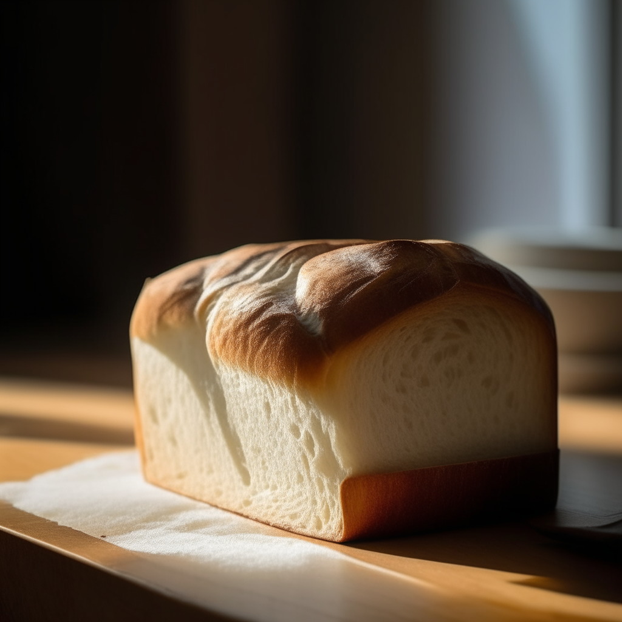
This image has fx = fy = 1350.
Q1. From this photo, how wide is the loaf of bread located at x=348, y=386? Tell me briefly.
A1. Maybe 0.135 m.

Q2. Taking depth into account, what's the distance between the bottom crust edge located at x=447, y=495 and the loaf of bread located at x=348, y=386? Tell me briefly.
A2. Roughly 0.068 m in a straight line.

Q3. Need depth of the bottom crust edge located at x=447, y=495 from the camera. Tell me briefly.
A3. 0.592 m, roughly.

